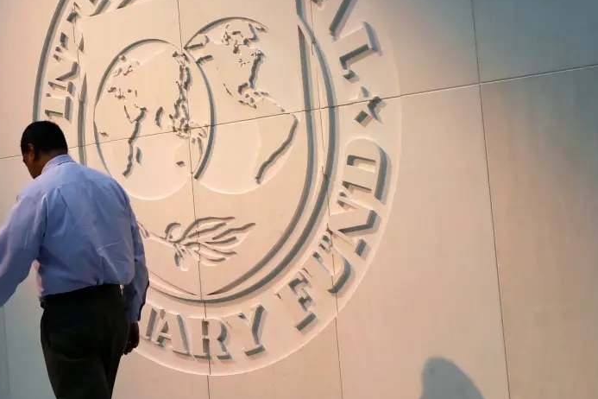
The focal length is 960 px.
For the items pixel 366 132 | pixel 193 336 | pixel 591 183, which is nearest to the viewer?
pixel 591 183

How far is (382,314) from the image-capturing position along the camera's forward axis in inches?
148

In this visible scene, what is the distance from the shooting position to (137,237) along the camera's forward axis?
3563 millimetres

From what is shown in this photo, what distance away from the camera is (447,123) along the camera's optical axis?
3.54 m

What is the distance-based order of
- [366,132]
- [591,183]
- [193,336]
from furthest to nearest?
[193,336], [366,132], [591,183]

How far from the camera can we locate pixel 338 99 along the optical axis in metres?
3.91

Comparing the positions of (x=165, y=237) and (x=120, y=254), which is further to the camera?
(x=165, y=237)

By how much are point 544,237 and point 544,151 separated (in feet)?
0.97

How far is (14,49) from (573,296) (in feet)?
11.4

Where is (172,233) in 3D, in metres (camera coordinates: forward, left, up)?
(4.56, 0.60, -0.16)

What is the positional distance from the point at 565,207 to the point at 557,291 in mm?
289

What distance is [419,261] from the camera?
3628 millimetres

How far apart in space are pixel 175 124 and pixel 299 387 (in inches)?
54.0

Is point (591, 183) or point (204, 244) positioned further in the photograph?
point (204, 244)

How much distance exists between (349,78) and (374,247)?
27.1 inches

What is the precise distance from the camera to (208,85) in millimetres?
4399

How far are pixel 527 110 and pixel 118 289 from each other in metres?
1.58

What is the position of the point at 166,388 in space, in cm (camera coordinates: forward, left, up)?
(464, 64, -91)

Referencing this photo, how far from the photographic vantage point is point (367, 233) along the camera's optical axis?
12.5 ft

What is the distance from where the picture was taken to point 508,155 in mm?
3369

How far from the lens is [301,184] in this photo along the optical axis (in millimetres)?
4033

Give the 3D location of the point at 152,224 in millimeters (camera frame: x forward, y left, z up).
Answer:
(4652, 707, -124)

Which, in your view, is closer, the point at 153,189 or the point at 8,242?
the point at 8,242
